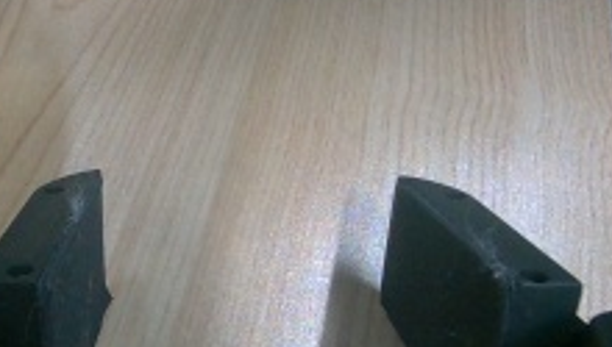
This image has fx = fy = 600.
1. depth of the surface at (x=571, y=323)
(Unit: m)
The depth is 0.075 m.
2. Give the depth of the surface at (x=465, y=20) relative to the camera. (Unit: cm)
I'd estimate 15.4 cm.
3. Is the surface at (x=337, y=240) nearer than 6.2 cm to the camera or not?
No
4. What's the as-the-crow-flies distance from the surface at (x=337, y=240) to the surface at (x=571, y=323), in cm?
4.8 cm or so.
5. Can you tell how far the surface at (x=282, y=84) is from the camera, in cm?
Around 13.4 cm.
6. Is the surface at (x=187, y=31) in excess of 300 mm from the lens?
No
